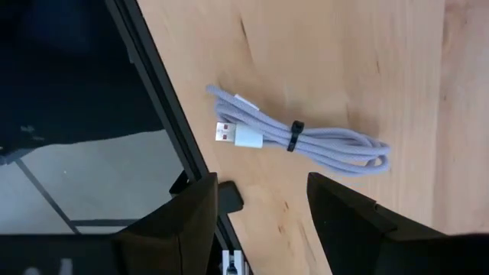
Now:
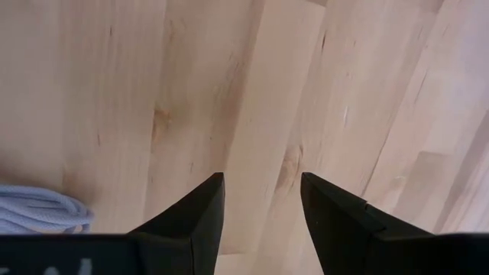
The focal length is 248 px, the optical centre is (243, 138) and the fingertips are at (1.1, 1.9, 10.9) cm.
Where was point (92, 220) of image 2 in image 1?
[388, 151]
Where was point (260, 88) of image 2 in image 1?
out of view
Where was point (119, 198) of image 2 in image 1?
[405, 128]
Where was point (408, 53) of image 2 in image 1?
out of view
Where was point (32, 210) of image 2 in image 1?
[339, 146]
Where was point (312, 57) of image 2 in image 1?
out of view
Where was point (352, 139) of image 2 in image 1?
out of view
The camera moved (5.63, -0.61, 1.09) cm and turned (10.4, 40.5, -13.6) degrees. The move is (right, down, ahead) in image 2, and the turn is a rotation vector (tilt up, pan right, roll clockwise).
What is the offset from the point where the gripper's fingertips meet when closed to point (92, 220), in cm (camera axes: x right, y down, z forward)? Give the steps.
Match in image 1: (388, 151)
Lens distortion: small
Corrected for the turn = (388, 151) rotated by (-10.4, -40.5, 13.6) degrees = (189, 205)
Parallax in x = 189 - 92 = 97 px
Pixels from centre = 189 - 243 = -54 px
Depth = (focal length × move right - pixels from centre × move ahead) / parallax = (248 × 5.63 - (-54) × 1.09) / 97 = (1396.24 - (-58.86)) / 97 = 1455.1 / 97 = 15.0 cm
Right of the camera = (x - centre x) × depth / focal length = (92 - 243) × 15.0 / 248 = -9.1 cm
Down from the camera = (y - centre y) × depth / focal length = (220 - 138) × 15.0 / 248 = 5.0 cm
Offset = (right, down, depth) - fingertips = (-9.1, 5.0, 15.0) - (1.1, 1.9, 10.9) = (-10.2, 3.1, 4.1) cm
Between the fingers? no
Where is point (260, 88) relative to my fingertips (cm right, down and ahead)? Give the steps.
Match in image 1: out of view, so can't triangulate
Depth ≈ 16.3 cm
Right of the camera = (x - centre x) × depth / focal length = (260 - 243) × 16.3 / 248 = 1.1 cm
Down from the camera = (y - centre y) × depth / focal length = (88 - 138) × 16.3 / 248 = -3.3 cm
Offset = (right, down, depth) - fingertips = (1.1, -3.3, 16.3) - (1.1, 1.9, 10.9) = (0.0, -5.2, 5.4) cm
Between the fingers? no
